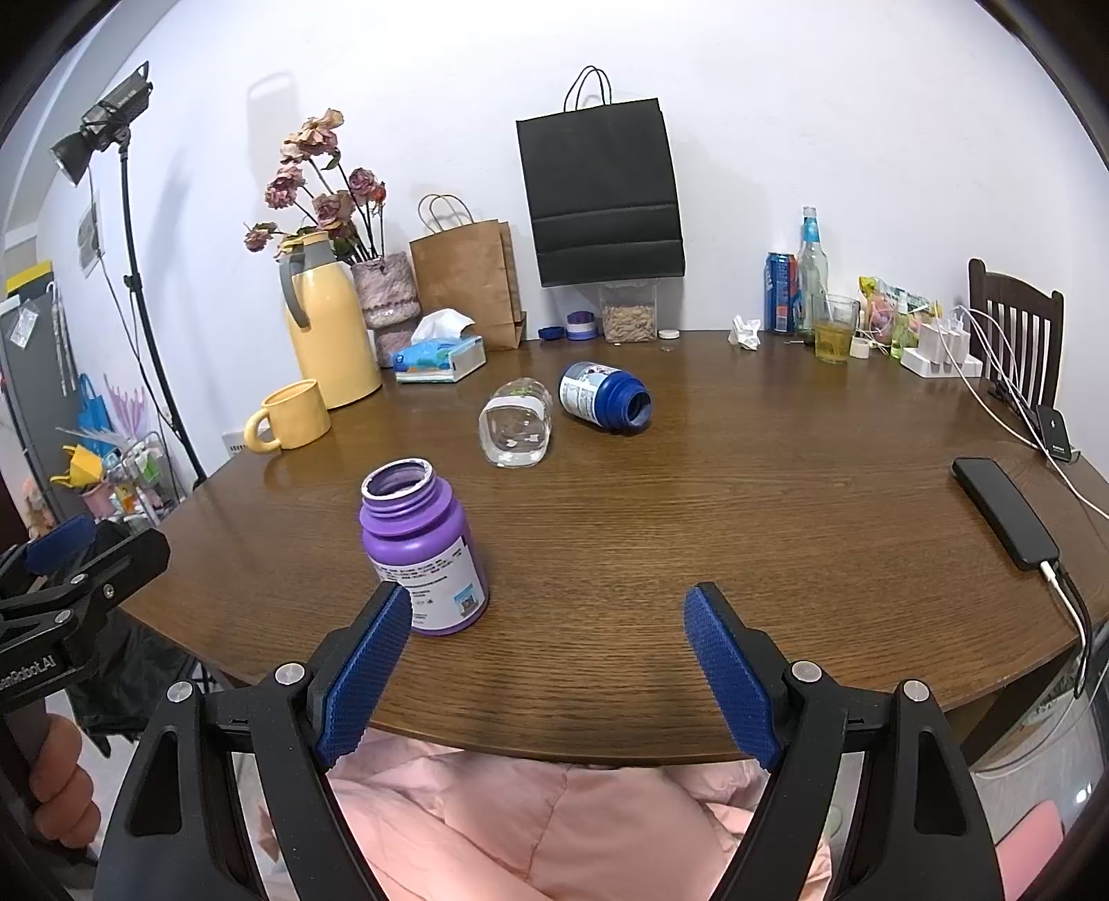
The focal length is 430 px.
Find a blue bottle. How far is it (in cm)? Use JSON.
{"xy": [604, 398], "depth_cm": 41.3}
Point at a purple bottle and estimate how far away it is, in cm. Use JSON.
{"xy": [423, 554], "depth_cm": 21.1}
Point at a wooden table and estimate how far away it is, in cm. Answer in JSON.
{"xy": [762, 526], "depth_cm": 28.6}
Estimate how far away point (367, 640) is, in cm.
8.3
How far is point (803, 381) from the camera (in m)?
0.510
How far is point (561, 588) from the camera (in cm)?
26.8
